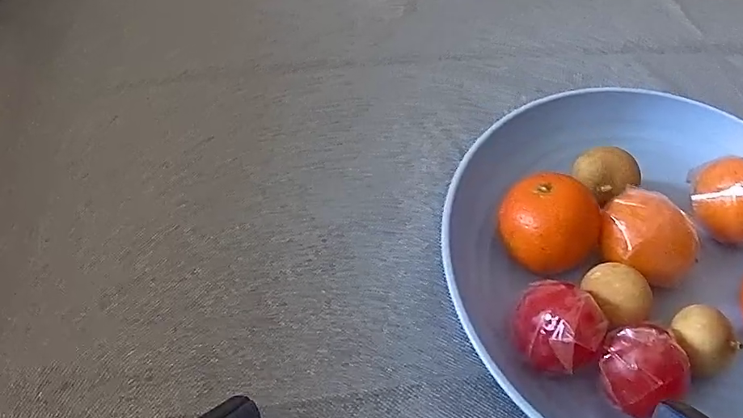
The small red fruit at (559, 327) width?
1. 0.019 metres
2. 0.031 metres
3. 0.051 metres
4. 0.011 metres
2. 0.031 metres
